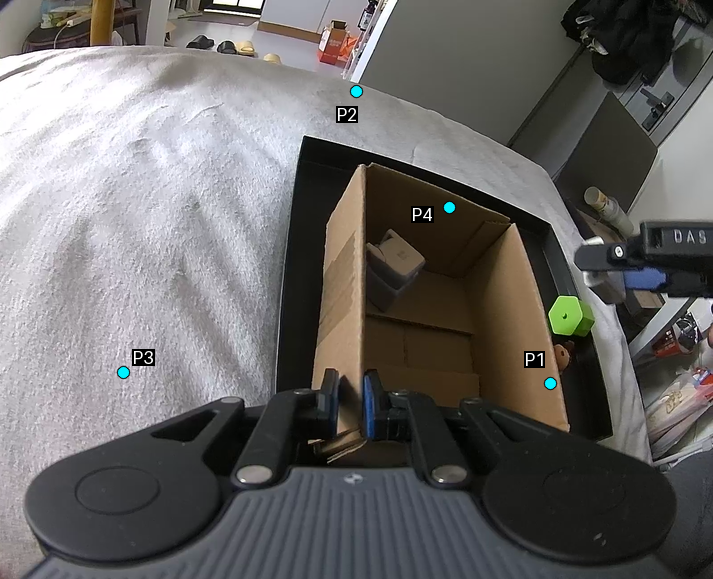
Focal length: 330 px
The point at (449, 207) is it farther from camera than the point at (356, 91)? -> no
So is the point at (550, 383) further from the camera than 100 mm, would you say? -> yes
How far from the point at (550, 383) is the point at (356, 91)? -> approx. 645 mm
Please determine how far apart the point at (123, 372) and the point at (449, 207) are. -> approx. 297 mm
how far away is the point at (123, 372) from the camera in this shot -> approx. 195 mm
